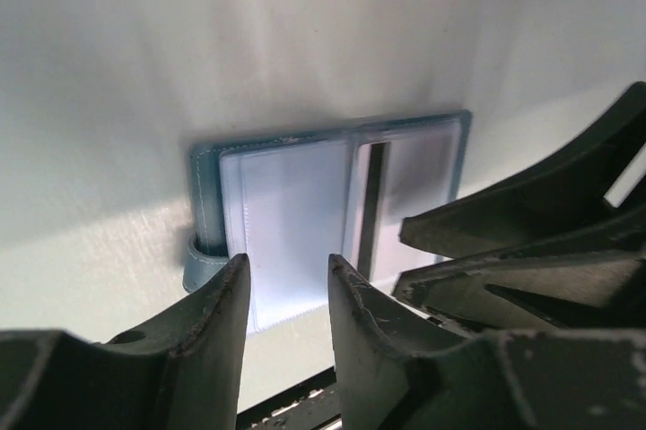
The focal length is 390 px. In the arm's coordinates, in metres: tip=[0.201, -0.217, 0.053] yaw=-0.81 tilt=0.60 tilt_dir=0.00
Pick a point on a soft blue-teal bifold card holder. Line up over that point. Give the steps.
Soft blue-teal bifold card holder: pixel (280, 187)
Going straight down, the gripper lands at: (256, 226)
Error right in the picture ≈ 0.012 m
Error up in the picture ≈ 0.016 m
Picture right, in the arm's axes = (cos(yaw), sin(yaw)) = (cos(-0.81), sin(-0.81)) = (0.689, -0.724)
Picture up, in the arm's axes = (-sin(yaw), cos(yaw)) = (0.724, 0.689)
Move = error right × picture right + error up × picture up = 0.012 × (0.689, -0.724) + 0.016 × (0.724, 0.689) = (0.020, 0.002) m
Goal = tip + move = (0.201, -0.217) + (0.020, 0.002) = (0.221, -0.215) m
Distance to move = √(0.020² + 0.002²) = 0.02010 m
Lined up before the move (within 0.02 m)? 0.02010 ≥ 0.02, so no
